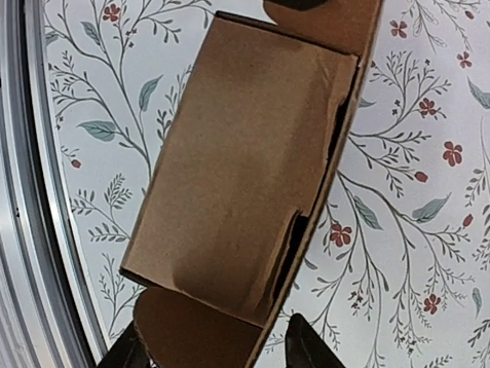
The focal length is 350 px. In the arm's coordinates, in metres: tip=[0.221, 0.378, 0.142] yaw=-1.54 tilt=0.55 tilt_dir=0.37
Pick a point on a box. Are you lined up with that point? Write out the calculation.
Box: pixel (242, 163)
Spot straight below the gripper: (222, 321)
Error right in the picture ≈ 0.005 m
Error up in the picture ≈ 0.050 m
Picture right, in the arm's axes = (cos(yaw), sin(yaw)) = (cos(-1.54), sin(-1.54)) = (0.031, -1.000)
Picture up, in the arm's axes = (-sin(yaw), cos(yaw)) = (1.000, 0.031)
Move = error right × picture right + error up × picture up = 0.005 × (0.031, -1.000) + 0.050 × (1.000, 0.031) = (0.050, -0.003) m
Goal = tip + move = (0.221, 0.378) + (0.050, -0.003) = (0.271, 0.375) m
Distance to move = √(0.050² + (-0.003)²) = 0.050 m
Lined up (within 0.02 m)? 0.050 ≥ 0.02, so no
